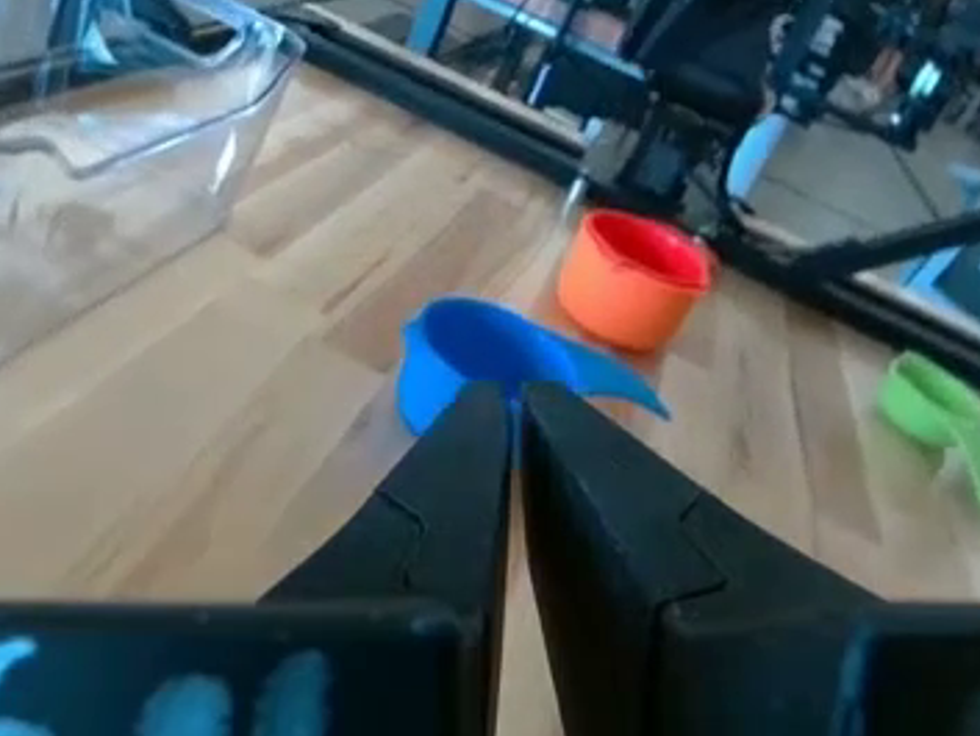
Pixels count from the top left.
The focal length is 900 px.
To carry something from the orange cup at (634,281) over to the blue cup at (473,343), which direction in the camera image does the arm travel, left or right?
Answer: left
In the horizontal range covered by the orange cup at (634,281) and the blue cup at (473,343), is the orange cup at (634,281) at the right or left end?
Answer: right
